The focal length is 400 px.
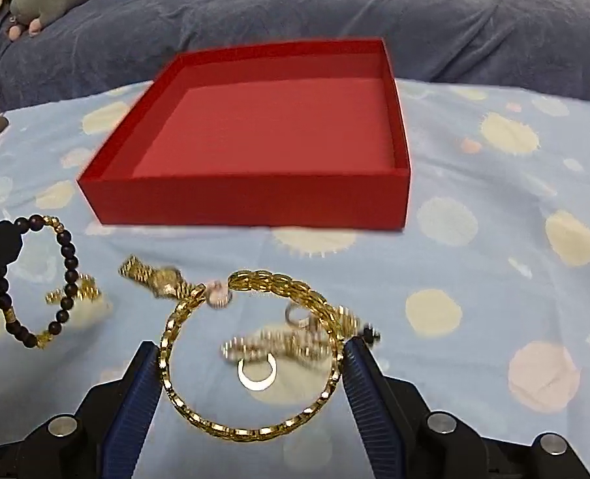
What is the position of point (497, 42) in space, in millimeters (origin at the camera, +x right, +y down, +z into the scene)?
(441, -412, 701)

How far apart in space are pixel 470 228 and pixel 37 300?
32.0 cm

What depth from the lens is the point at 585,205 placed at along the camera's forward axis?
0.269m

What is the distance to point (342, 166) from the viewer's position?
1.058 ft

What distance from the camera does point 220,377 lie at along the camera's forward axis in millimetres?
209

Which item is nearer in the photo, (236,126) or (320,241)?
(320,241)

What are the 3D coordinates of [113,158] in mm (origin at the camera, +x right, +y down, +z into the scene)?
(-154, -70, 316)

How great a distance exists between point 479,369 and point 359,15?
2.495ft

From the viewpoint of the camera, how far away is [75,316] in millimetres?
241

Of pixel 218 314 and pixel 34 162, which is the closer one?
pixel 218 314

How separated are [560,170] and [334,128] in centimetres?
21.7

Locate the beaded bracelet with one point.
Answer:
(40, 292)

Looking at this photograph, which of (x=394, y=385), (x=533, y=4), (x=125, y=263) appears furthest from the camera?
(x=533, y=4)

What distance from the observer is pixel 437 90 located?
0.407 metres

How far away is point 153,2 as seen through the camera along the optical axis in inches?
33.66

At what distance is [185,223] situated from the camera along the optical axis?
0.946ft

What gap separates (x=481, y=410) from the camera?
182mm

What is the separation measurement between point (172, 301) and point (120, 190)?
0.093 meters
